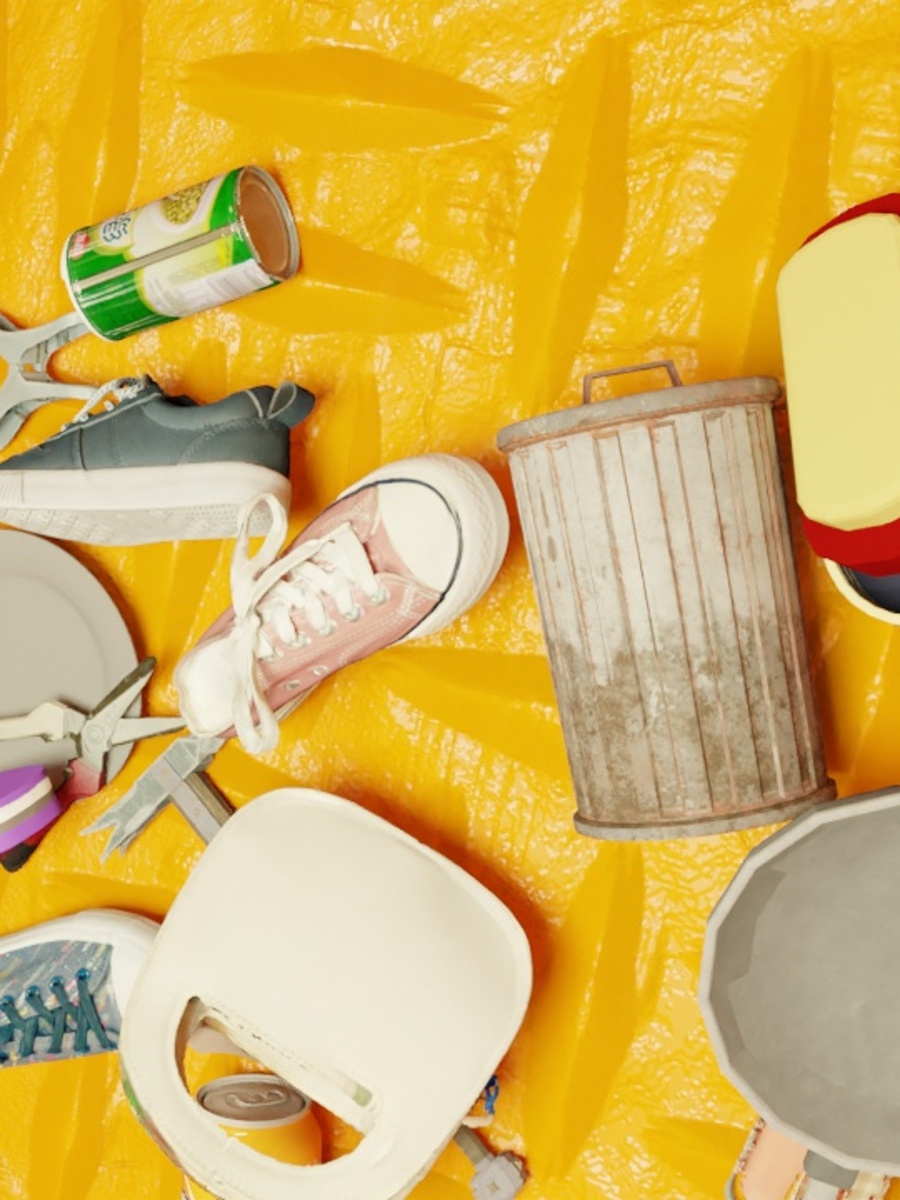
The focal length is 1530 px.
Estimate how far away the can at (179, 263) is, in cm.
85.9
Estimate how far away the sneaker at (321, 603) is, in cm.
78.5
